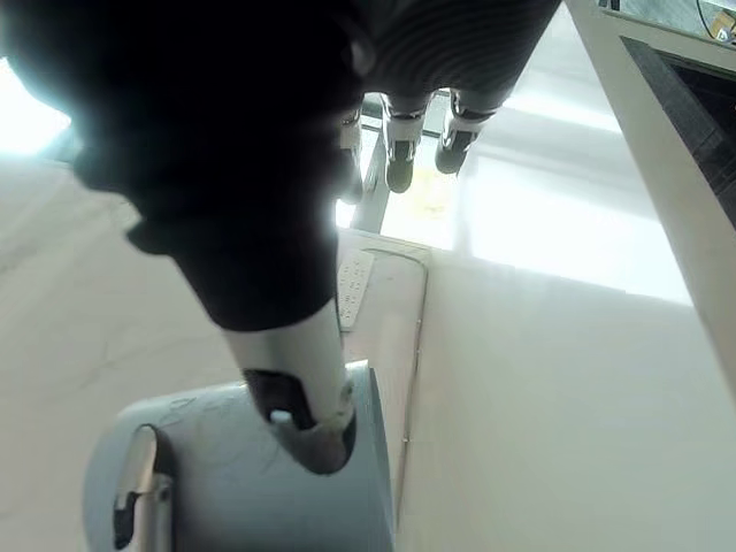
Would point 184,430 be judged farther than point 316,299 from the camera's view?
Yes

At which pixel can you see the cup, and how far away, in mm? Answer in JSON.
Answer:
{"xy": [243, 484], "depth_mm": 88}

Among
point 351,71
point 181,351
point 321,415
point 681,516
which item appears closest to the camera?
point 351,71

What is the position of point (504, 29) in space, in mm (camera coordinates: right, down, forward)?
(31, -55, 72)

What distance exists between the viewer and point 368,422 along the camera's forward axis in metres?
0.092

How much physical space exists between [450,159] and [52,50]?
16.0cm

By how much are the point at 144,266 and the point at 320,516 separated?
72.6 cm

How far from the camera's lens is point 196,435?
0.307 ft

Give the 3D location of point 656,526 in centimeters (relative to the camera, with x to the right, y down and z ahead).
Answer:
(16.7, 13.2, 19.0)

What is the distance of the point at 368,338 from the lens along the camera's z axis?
68.6 centimetres

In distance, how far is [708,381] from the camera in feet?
0.690

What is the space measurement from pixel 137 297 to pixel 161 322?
8.0cm

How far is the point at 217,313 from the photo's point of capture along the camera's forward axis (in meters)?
0.067

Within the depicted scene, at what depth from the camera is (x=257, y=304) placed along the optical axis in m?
0.063

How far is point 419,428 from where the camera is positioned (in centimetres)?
57.1

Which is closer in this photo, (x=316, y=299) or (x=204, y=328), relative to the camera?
(x=316, y=299)

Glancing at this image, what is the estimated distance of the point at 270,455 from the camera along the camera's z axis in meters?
0.090

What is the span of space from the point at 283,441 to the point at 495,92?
10.7 cm
